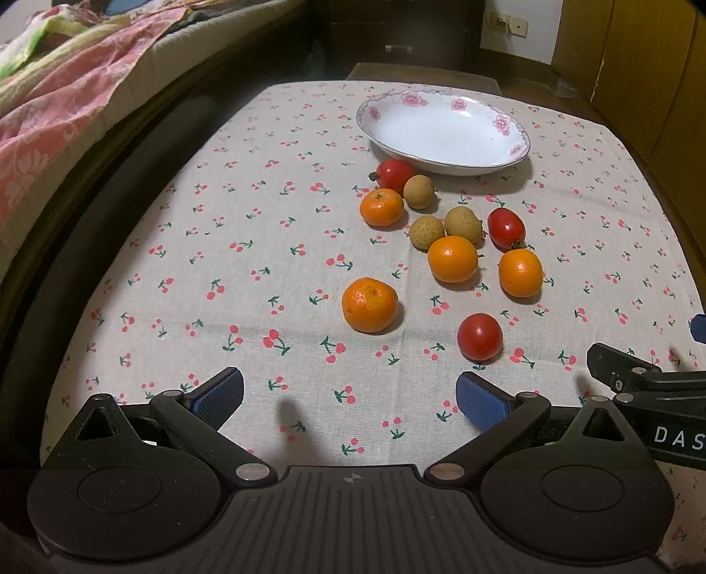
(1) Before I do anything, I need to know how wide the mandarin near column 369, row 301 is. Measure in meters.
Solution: ~0.035 m
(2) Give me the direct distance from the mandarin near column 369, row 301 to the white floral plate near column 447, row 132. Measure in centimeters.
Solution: ~25.9 cm
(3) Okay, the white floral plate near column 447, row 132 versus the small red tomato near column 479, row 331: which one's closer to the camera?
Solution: The small red tomato
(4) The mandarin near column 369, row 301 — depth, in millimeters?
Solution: ~194 mm
